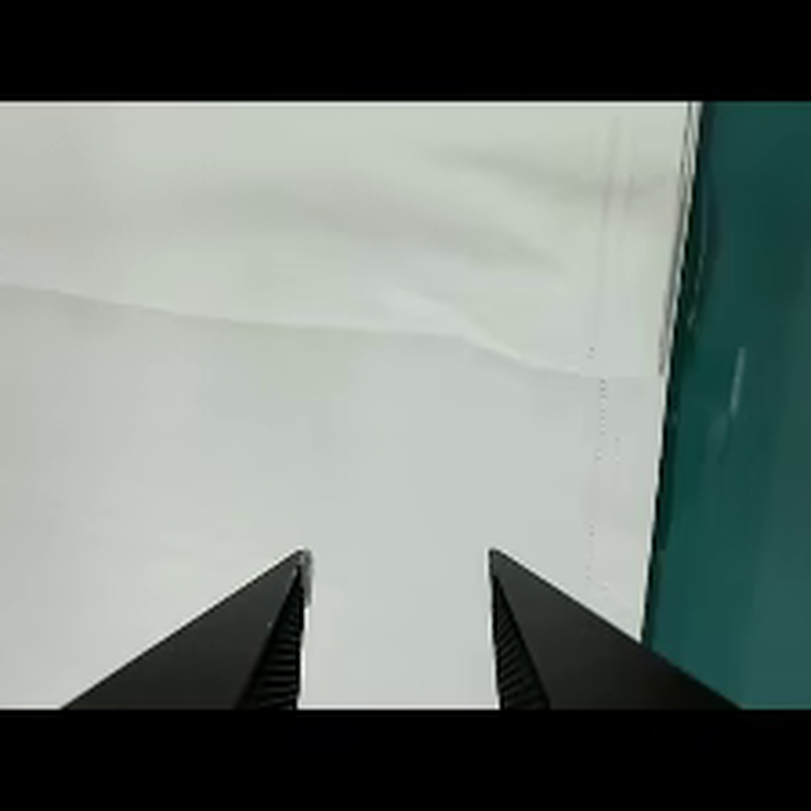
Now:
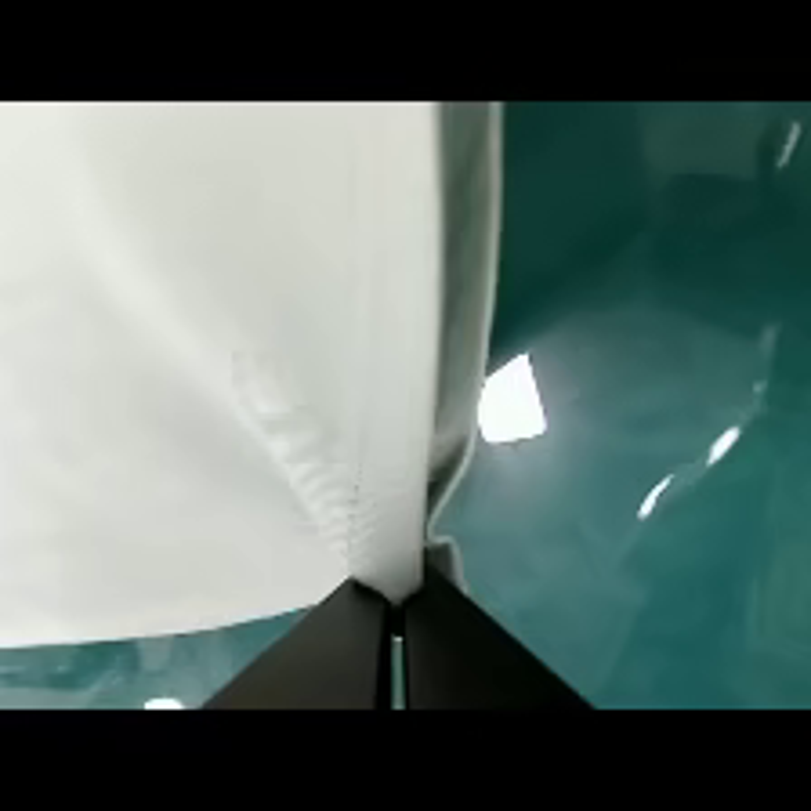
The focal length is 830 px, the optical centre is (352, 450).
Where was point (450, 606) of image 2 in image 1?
on the gripper
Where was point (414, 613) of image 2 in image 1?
on the gripper
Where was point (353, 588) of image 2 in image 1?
on the gripper
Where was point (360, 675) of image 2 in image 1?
on the gripper
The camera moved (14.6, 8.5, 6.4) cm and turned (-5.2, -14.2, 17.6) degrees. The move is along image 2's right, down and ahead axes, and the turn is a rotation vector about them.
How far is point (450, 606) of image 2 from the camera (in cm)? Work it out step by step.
Match in image 1: it moves with the camera, so can't triangulate
Depth by eye ≈ 13.5 cm
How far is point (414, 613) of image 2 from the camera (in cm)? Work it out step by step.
Match in image 1: it moves with the camera, so can't triangulate
Depth by eye ≈ 13.5 cm
